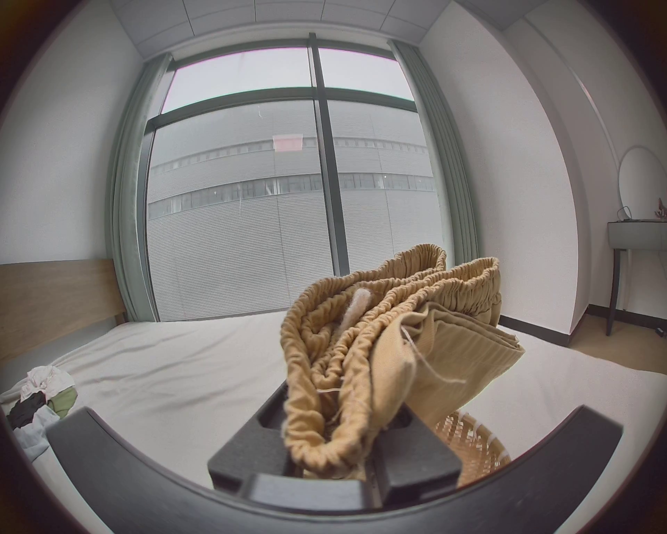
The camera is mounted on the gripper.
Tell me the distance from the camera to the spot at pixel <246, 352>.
56.4 centimeters from the camera.

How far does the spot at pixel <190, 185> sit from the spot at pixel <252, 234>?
Best guess: 59.0 centimeters.

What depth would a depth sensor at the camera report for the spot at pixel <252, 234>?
About 107.5 centimeters.

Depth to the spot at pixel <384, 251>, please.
113.7 centimeters.

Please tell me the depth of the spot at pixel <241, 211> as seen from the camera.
Roughly 105.3 centimeters from the viewpoint.

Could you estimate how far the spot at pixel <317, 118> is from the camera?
About 103.7 centimeters from the camera.

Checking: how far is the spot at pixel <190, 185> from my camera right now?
It's about 96.4 centimeters away.

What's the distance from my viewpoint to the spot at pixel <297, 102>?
105.1 centimeters from the camera.

